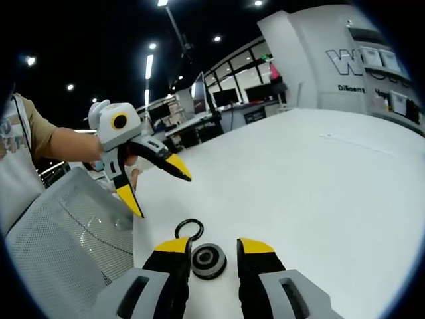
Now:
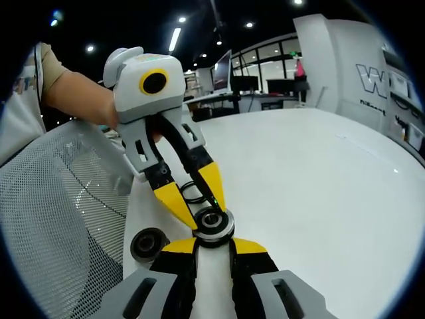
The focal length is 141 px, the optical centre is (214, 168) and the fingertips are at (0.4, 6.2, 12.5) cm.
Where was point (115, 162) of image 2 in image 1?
[112, 204]
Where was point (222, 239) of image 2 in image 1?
[216, 274]
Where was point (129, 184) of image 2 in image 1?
[128, 225]
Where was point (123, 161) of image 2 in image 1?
[119, 202]
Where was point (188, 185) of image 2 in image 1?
[185, 222]
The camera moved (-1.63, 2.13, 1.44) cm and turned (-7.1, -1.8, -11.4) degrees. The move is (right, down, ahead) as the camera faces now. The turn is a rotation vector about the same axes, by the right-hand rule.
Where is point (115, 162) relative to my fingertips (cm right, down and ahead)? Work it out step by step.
In image 1: (112, 204)
Lens distortion: too large to triangulate
Depth ≈ 25.3 cm
Right of the camera ≈ -21.4 cm
Down from the camera ≈ -1.3 cm
From the fingertips = (right, down, depth) - fingertips = (-21.4, -1.3, 25.3) - (0.4, 6.2, 12.5) = (-21.8, -7.5, 12.8) cm
Between the fingers? no
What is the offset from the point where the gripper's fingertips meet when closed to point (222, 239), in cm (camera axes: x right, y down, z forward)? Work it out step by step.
In image 1: (216, 274)
Lens distortion: too large to triangulate
Depth ≈ 11.5 cm
Right of the camera ≈ 0.7 cm
Down from the camera ≈ 6.4 cm
From the fingertips = (right, down, depth) - fingertips = (0.7, 6.4, 11.5) - (0.4, 6.2, 12.5) = (0.3, 0.2, -1.0) cm
Between the fingers? yes
